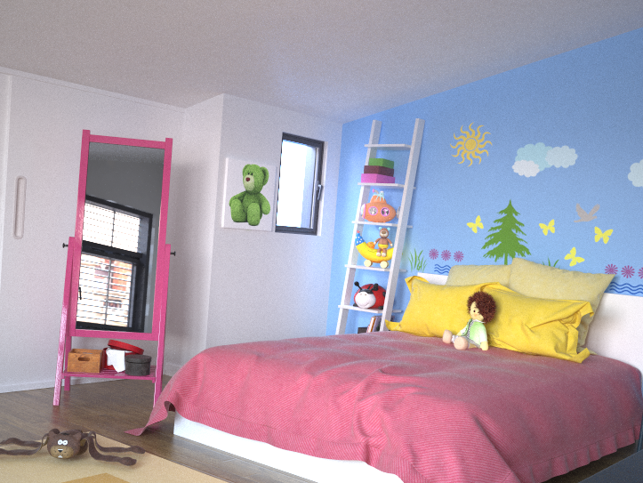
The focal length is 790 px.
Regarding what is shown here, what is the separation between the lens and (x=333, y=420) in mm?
3080

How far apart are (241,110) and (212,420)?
2.31 metres

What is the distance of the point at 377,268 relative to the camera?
5281 millimetres

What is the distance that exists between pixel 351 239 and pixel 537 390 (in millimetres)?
2640

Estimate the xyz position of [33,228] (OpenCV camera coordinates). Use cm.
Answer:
(-161, -7, 445)

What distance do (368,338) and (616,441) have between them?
137cm

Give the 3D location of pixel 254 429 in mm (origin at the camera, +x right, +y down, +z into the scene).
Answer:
(-284, 799, 3324)

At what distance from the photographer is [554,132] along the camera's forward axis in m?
4.86

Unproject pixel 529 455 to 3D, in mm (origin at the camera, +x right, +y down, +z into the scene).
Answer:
(822, 846, 3057)

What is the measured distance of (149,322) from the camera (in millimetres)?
4394

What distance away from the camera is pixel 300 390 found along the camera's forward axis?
10.8ft

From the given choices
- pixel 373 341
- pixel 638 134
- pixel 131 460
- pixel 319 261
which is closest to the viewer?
pixel 131 460

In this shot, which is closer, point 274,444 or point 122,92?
point 274,444

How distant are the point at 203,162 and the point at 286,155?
71 cm

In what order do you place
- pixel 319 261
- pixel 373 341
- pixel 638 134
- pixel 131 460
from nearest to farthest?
pixel 131 460
pixel 373 341
pixel 638 134
pixel 319 261

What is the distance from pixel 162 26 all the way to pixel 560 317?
2505 millimetres

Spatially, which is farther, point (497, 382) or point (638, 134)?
point (638, 134)

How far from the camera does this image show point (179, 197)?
17.1 ft

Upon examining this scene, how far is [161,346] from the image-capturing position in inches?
170

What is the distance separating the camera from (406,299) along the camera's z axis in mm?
5488

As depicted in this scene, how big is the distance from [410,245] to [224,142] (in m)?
1.47

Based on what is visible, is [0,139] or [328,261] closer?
[0,139]

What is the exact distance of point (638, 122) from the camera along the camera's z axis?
4538mm
